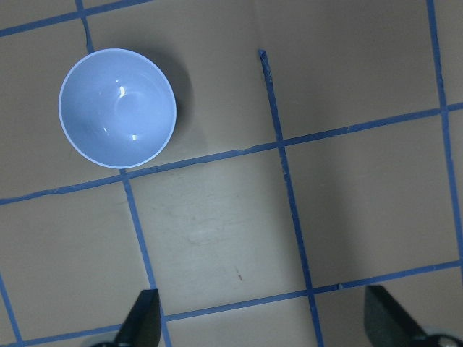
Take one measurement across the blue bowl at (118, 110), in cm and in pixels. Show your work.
Real size ≈ 14.7 cm
Edges: (117, 48), (117, 168)
Apparent size = 168 - 48 = 120 px
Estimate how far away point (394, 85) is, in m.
0.482
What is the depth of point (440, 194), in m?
0.503
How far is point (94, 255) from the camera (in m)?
0.523
